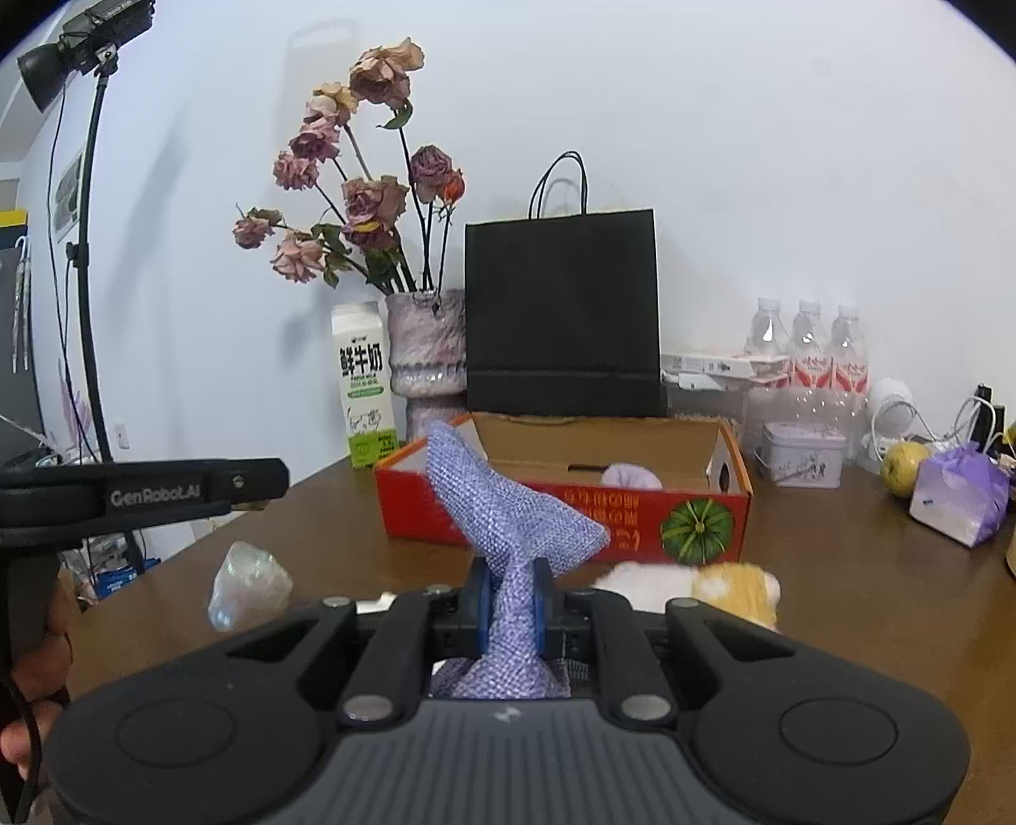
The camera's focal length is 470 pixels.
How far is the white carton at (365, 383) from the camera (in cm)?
65.8
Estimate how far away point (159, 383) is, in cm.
102.8
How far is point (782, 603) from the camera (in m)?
0.294
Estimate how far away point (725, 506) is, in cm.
32.5
